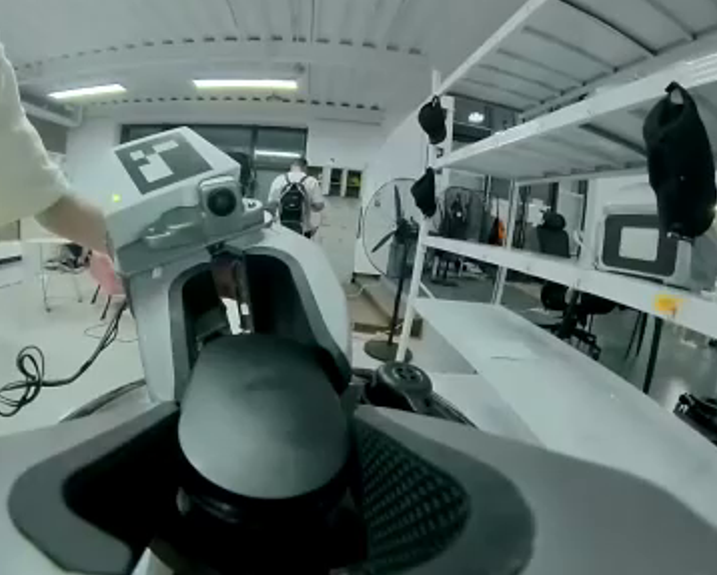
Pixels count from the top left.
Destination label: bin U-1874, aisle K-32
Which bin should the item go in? Bin U-1874
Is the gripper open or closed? It's not clear from this view.
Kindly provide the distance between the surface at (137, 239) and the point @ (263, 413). 5.6 inches
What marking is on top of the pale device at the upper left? It has a black square with a blocky white pattern inside, like a printed marker.
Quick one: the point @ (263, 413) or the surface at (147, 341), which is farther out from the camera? the surface at (147, 341)
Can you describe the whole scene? The view looks out over grey and black equipment into a bright indoor workspace with white shelving on the right. Black items hang from the shelves, and a large standing fan is nearby. A person wearing a backpack stands in the background, and someone's arm reaches in from the left.
